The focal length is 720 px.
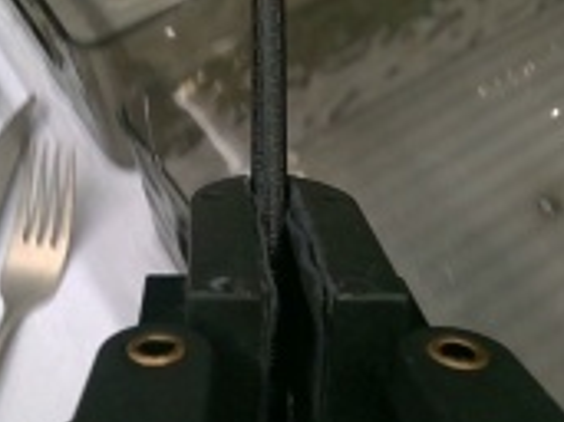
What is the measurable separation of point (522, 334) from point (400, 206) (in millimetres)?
61

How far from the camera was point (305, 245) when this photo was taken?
0.089 metres

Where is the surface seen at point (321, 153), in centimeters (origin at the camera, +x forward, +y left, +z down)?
(28.8, -1.5, -2.3)

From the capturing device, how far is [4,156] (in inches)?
10.95

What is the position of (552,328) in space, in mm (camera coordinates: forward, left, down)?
(255, -90, 39)

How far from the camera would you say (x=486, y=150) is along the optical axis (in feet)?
0.950

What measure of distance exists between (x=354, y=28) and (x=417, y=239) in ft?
0.261

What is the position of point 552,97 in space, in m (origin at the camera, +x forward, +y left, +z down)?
(0.302, -0.108, -0.046)

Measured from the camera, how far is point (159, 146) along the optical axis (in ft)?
0.762

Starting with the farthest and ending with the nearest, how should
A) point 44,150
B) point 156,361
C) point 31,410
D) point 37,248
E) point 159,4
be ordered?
point 159,4 > point 44,150 > point 37,248 > point 31,410 > point 156,361

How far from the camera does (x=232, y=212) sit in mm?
94

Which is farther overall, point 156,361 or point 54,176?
point 54,176

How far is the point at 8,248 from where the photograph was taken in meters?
0.263

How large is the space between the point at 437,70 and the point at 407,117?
28 millimetres

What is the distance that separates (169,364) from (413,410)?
2.3cm

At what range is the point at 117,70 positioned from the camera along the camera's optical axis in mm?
230

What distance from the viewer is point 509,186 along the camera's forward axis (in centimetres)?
28.2

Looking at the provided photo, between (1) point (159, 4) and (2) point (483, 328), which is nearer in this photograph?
(2) point (483, 328)

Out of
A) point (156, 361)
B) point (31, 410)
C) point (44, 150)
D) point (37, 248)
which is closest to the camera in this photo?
point (156, 361)

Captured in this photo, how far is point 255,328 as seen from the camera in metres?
0.076

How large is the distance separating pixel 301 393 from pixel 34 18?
24.7 centimetres

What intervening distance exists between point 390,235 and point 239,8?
0.099 m

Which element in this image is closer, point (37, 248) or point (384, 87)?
point (37, 248)
